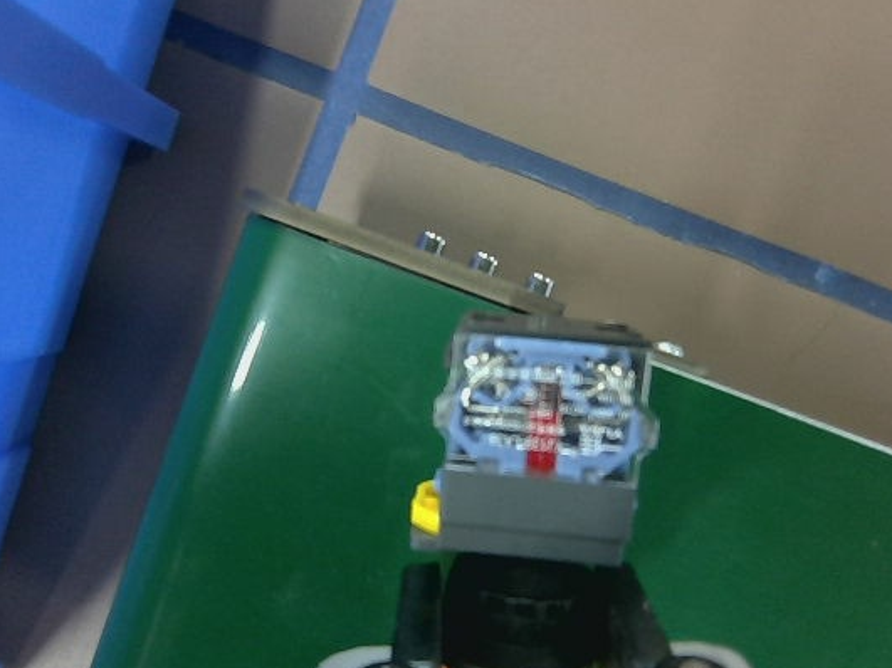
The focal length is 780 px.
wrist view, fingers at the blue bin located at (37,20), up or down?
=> up
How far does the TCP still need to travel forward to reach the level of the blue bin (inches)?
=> 0.5
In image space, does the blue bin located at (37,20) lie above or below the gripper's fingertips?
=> above
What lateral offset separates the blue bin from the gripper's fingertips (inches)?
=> left 3.9
